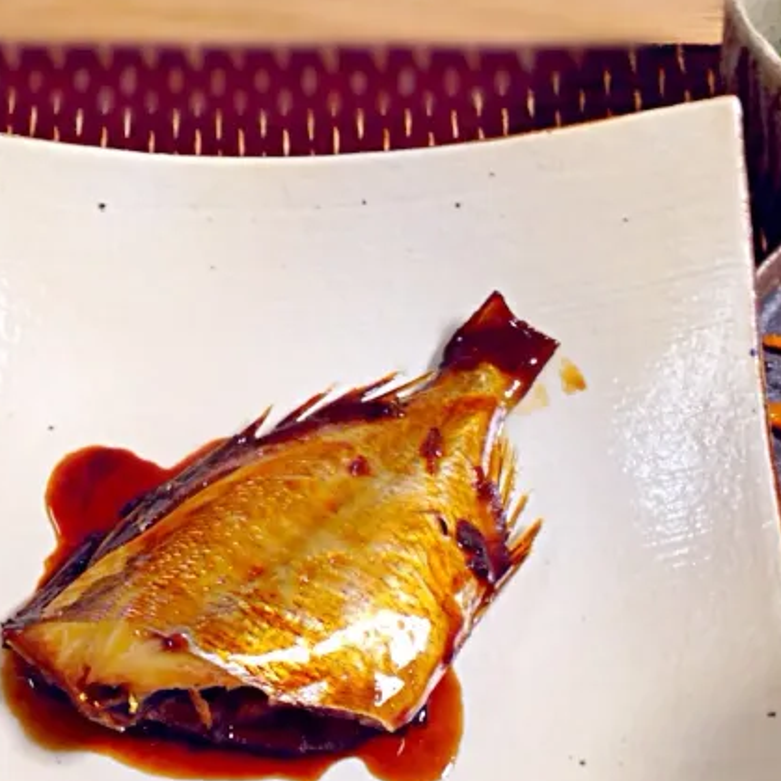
> From this vantage point, how far off is the fish fillet @ (304,563)?
40 centimetres
> From this vantage point, how far off is the fish fin @ (342,407)?
43 centimetres
> From this vantage point, how far off is the dark brown sauce pool @ (176,757)?
40 centimetres
> From this vantage point, how far off is the surface at (386,321)?
45 centimetres
> From this vantage point, how far off is the surface at (64,230)?
45 centimetres
